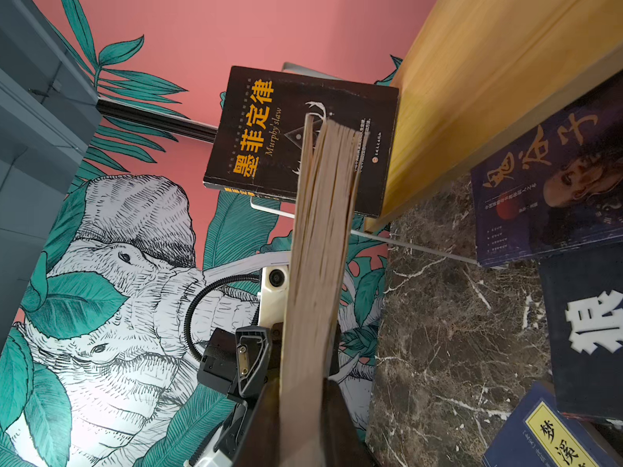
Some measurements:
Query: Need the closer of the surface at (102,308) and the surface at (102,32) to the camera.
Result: The surface at (102,32).
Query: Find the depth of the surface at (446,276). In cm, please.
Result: Around 50cm.
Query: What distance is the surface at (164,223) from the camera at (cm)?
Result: Around 75cm.
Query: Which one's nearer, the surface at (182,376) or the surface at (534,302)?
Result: The surface at (534,302).
